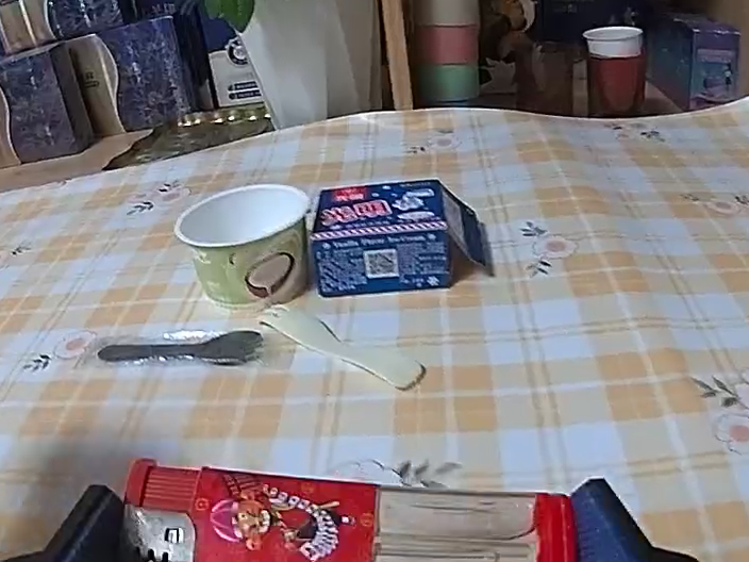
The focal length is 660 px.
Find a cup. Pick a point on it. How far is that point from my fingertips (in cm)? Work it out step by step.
Where the fingertips would meet: at (355, 503), depth: about 12.9 cm
Cup: at (250, 252), depth: about 37.9 cm
Forward = object depth - fingertip depth = 37.9 - 12.9 = 25.0 cm
Right of the fingertips: about -5.9 cm
Down from the fingertips: about -7.7 cm
Total distance = sqrt(forward^2 + right^2 + down^2) = sqrt(25.0^2 + (-5.9)^2 + (-7.7)^2) = 26.8 cm
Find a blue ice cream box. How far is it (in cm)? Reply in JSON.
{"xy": [380, 237], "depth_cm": 38.6}
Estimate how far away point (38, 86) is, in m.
0.823
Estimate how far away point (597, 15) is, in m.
0.799
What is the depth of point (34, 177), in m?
0.833
